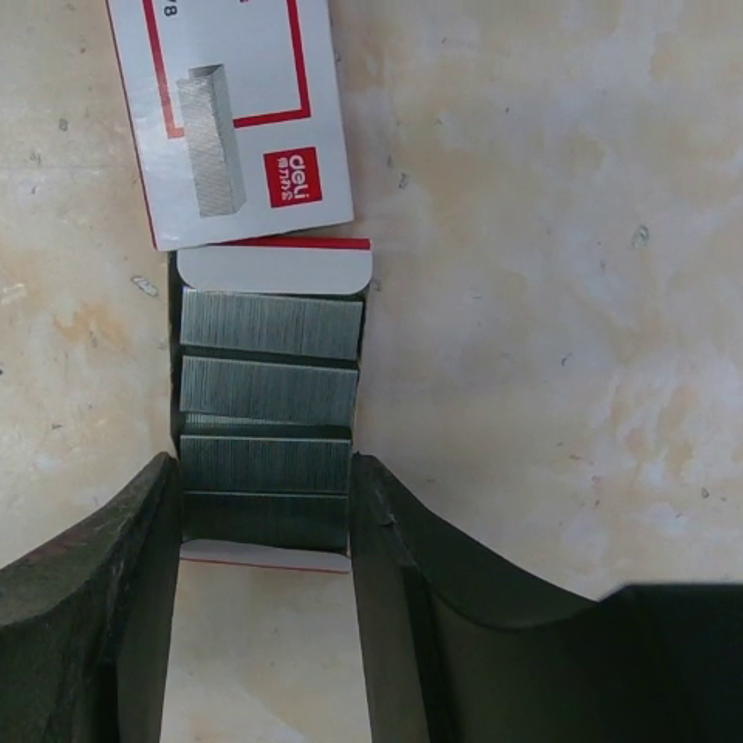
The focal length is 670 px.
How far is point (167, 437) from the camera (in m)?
0.150
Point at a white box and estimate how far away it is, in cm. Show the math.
Pixel: (228, 61)
Opposite edges: (134, 126), (337, 95)
Apparent size = √((337 − 134)² + (126 − 95)²) = 205 px
Real size ≈ 3.8 cm
Distance = focal length × real size ÷ apparent size = 670 × 3.8 ÷ 205 = 12.4 cm
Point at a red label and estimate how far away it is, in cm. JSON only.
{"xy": [291, 166], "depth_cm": 12.5}
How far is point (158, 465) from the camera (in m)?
0.132
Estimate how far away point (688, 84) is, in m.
0.139
